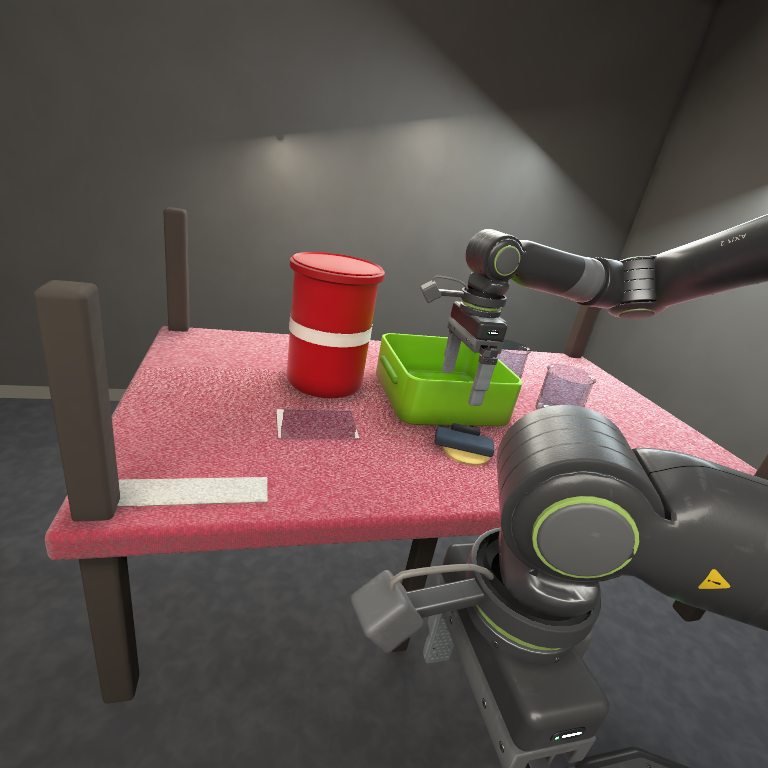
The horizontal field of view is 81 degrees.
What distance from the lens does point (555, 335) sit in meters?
2.907

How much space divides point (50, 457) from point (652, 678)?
2315mm

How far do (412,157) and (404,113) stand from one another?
0.627 feet

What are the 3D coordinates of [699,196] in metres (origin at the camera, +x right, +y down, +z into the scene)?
(1.593, -0.947, 2.278)

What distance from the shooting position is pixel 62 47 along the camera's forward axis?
1.749 m

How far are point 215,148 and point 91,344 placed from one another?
1.861m

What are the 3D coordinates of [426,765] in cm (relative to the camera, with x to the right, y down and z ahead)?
(10.3, 92.0, 108.8)

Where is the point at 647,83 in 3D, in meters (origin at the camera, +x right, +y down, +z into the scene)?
(1.360, -1.551, 2.329)

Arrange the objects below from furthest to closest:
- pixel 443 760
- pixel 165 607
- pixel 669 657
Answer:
pixel 669 657 > pixel 165 607 > pixel 443 760

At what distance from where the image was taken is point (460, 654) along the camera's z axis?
0.902ft

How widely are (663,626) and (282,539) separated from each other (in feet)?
5.164

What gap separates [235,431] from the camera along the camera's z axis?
2.789ft

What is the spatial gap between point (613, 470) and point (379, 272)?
824 mm

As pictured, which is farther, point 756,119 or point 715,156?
point 715,156

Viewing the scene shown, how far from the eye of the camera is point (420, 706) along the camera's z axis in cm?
120.7

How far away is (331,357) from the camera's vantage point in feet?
3.208

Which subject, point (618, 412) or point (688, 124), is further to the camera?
point (688, 124)

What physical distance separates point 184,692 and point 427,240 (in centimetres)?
214.9

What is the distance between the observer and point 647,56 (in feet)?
7.446

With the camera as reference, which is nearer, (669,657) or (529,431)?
(529,431)

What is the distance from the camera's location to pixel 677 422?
4.036 ft

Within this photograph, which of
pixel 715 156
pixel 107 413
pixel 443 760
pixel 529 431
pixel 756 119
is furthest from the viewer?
pixel 715 156

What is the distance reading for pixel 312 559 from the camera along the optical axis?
1.590 meters
